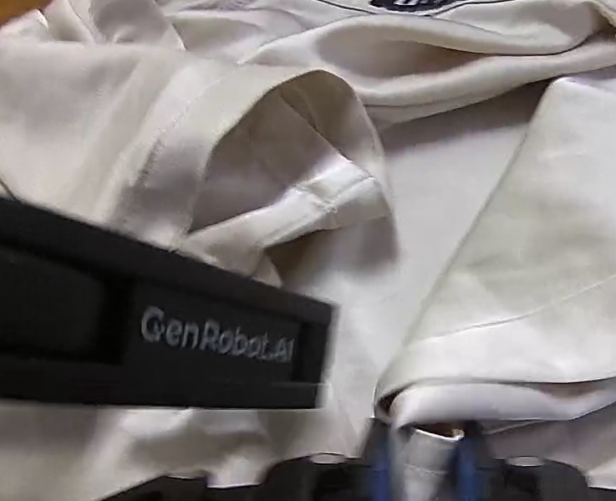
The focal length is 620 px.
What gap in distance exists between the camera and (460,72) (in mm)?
219

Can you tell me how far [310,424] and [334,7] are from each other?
202mm

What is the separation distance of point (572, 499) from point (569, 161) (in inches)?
4.95

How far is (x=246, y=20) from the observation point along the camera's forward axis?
0.267 m

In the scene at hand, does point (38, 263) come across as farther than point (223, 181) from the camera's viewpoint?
No

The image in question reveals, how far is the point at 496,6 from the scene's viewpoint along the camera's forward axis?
0.229 metres

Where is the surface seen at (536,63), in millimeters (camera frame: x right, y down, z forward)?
(82, -70, 214)

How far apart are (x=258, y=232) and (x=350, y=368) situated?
0.050 metres

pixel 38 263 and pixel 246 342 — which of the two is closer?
pixel 38 263

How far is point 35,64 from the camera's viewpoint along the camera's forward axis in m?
0.247

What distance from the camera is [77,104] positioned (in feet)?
0.778

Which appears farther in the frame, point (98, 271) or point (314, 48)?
point (314, 48)

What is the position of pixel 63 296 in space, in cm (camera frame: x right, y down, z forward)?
(-4.2, 0.7, 10.1)

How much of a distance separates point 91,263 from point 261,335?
3.6cm

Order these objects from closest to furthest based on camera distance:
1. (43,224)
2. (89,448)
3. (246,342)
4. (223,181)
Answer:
(43,224), (246,342), (89,448), (223,181)

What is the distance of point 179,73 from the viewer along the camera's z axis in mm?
220

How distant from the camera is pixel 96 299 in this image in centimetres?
10.4

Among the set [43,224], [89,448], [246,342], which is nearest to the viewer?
[43,224]

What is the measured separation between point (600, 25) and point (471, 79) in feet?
0.188

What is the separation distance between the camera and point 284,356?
12.7 cm

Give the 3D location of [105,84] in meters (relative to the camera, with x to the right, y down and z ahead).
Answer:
(-0.082, -0.065, 0.234)

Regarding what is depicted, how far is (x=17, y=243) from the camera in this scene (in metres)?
0.094
